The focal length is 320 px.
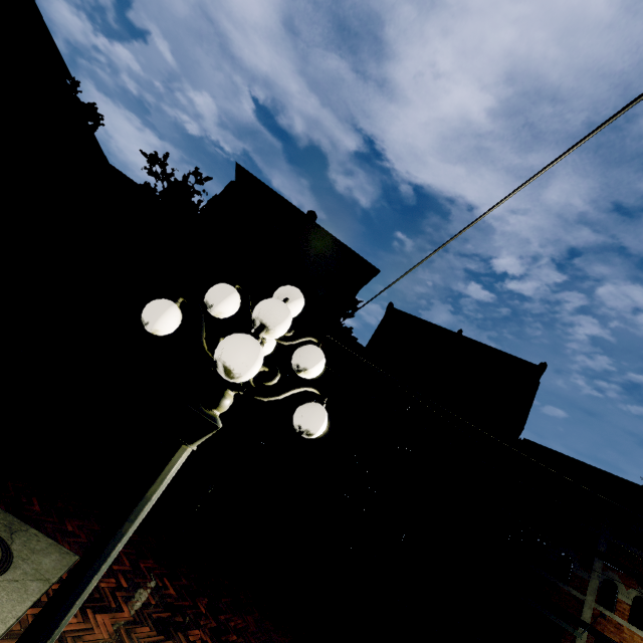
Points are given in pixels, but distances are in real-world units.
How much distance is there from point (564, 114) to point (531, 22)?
74.6ft

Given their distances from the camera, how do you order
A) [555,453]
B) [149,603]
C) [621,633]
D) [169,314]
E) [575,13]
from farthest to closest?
1. [575,13]
2. [555,453]
3. [621,633]
4. [149,603]
5. [169,314]

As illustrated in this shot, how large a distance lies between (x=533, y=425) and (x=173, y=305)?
95749mm

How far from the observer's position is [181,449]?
1996 mm

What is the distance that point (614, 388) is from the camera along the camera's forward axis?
74.5 m

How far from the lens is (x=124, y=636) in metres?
3.90

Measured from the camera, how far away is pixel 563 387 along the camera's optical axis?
3076 inches

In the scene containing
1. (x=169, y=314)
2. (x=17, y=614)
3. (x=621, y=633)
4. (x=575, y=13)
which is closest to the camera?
(x=169, y=314)

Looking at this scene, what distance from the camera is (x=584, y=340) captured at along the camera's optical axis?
257 ft

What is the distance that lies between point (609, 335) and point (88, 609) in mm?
101924

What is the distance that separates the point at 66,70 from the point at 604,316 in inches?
4072

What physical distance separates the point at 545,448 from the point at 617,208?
91241 mm

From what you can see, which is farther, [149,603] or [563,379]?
[563,379]

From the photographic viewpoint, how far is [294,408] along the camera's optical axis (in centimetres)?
1839

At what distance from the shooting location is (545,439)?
76.4 m

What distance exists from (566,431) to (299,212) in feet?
285

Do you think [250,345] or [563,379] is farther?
[563,379]

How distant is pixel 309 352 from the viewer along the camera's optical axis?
230cm

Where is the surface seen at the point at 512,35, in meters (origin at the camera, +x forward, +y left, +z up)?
(79.12, -47.10, 70.35)

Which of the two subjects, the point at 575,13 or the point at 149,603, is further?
the point at 575,13

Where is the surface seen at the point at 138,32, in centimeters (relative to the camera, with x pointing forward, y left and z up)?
(7969, 4545, 7159)

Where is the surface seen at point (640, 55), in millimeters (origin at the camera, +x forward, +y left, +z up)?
(72188, -71624, 59667)

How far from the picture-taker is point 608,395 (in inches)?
2940
